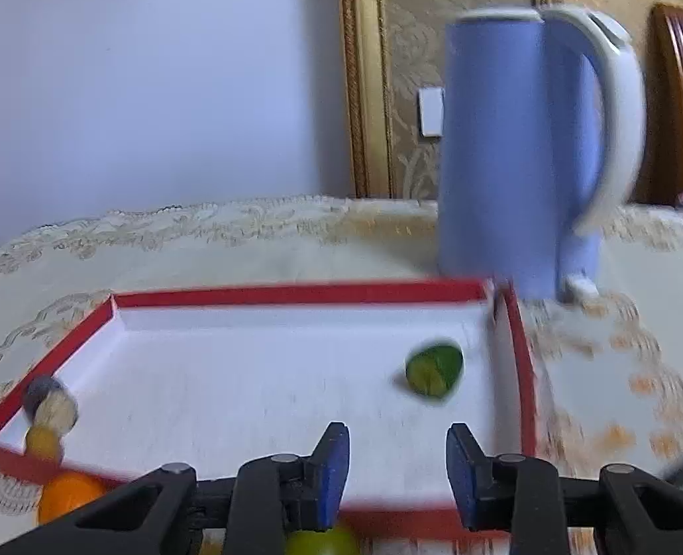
[INFO] the spot at pixel (648, 399) distance from lens (centimeters): 25
[INFO] lens-to-spot at pixel (229, 199) distance (centimeters): 105
[INFO] the spot at pixel (383, 360) or the spot at pixel (238, 22) in front: spot at pixel (383, 360)
[INFO] the spot at pixel (351, 188) minus the spot at pixel (506, 315) depth (centimeters): 72
[INFO] camera depth of the spot at pixel (495, 114) (centimeters): 34
